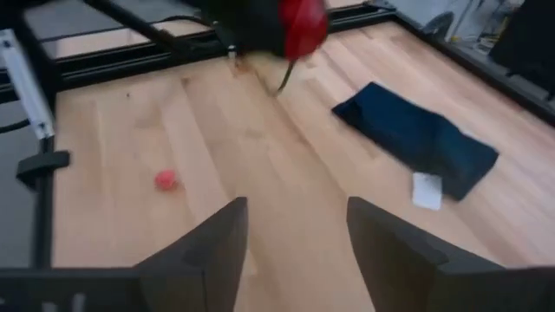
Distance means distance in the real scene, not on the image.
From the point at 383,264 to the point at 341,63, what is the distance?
53.2cm

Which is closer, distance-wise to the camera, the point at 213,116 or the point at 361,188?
the point at 361,188

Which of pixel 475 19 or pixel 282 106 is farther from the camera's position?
pixel 475 19

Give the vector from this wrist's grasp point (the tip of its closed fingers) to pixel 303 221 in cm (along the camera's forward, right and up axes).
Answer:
(23.0, 2.3, -5.8)

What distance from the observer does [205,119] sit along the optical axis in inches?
17.51

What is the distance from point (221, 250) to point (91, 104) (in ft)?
1.629

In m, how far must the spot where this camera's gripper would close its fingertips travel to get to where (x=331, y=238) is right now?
0.236

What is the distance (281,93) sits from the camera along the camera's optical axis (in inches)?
19.31

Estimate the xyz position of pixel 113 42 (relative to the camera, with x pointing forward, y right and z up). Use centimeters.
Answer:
(55.5, -32.2, 22.8)

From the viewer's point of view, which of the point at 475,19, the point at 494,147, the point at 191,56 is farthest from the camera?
the point at 475,19

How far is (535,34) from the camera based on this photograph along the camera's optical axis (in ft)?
6.101

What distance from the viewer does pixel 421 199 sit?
0.360 m

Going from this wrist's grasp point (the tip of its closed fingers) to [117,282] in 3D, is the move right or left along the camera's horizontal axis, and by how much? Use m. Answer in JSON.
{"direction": "left", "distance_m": 0.030}

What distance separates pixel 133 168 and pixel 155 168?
0.029 metres

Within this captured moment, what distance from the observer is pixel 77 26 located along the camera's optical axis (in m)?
0.607

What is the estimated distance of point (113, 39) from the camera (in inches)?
22.19

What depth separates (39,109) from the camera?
0.405 metres

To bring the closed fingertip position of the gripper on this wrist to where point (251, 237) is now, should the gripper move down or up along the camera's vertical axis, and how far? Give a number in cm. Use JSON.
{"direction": "down", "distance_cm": 7.3}

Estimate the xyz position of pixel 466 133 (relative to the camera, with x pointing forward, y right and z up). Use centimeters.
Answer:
(44.1, 30.3, 3.7)

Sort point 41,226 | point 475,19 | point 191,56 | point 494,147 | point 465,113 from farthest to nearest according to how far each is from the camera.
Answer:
point 475,19
point 191,56
point 465,113
point 494,147
point 41,226

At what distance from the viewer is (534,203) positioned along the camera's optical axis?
0.364 meters

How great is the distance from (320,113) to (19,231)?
0.425m

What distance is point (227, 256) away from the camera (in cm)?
7.4

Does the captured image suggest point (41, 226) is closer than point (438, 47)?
Yes

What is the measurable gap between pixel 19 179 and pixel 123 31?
0.372 meters

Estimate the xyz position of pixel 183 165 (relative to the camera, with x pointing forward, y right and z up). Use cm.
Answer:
(38.6, -12.6, -1.1)

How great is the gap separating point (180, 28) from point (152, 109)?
253 millimetres
